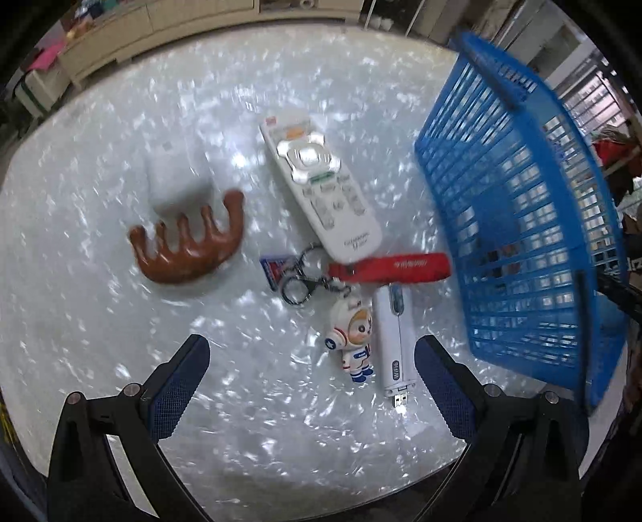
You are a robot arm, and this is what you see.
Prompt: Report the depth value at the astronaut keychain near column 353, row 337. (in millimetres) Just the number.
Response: 159

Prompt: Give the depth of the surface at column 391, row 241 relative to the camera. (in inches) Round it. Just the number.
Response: 8

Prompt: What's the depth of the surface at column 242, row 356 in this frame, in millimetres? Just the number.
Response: 162

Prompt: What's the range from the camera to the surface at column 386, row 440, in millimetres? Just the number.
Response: 161

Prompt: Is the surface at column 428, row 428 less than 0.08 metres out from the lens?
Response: No

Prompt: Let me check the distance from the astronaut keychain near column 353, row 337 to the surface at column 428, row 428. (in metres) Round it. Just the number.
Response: 0.12

